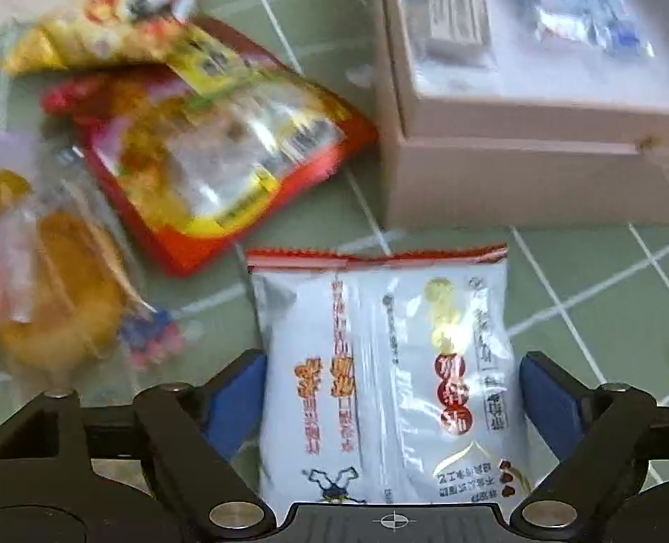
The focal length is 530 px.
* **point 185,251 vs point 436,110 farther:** point 185,251
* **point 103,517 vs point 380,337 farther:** point 380,337
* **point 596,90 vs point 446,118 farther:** point 596,90
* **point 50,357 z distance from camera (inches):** 6.0
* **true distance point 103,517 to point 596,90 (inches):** 9.8
